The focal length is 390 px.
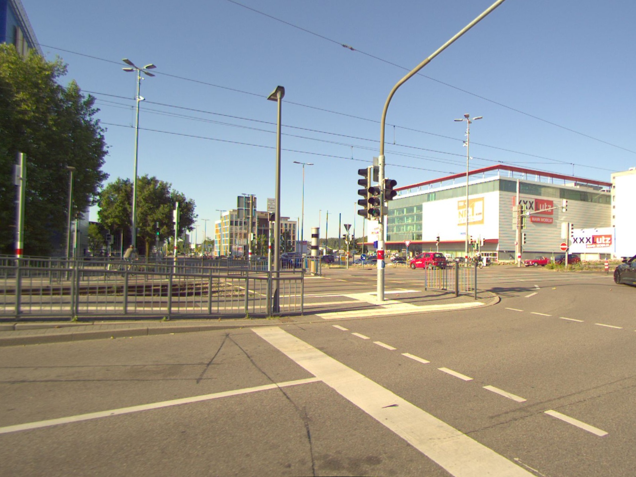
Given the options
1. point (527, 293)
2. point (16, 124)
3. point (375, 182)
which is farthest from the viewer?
point (16, 124)

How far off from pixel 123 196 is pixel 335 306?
4910 centimetres

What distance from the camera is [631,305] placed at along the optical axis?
9.73m

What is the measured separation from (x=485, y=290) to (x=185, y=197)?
157ft

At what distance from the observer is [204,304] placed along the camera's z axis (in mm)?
8942

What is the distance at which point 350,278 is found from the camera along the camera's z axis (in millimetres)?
17169

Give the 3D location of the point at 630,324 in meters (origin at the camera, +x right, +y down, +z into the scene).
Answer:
(6.20, 1.63, 7.39)

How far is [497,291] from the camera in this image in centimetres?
1199

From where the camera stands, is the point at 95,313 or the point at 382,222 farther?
the point at 382,222

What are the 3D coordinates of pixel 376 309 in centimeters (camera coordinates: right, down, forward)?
(133, 154, 872)

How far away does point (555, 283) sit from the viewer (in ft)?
49.0

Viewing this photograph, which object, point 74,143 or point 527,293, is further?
point 74,143

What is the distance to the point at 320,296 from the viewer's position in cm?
1070

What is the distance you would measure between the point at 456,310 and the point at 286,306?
156 inches

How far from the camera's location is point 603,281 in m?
15.9

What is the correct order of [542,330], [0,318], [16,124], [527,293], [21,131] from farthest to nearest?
[21,131], [16,124], [527,293], [542,330], [0,318]

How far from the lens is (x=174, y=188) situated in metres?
52.3

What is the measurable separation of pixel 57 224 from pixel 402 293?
32035 mm

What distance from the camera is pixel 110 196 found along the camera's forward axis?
163ft

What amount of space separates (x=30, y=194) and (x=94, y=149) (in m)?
6.54

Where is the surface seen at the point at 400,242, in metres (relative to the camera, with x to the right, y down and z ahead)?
(9.49, 0.43, 44.34)

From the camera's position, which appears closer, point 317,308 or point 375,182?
point 317,308

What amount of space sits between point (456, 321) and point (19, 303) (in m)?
8.28
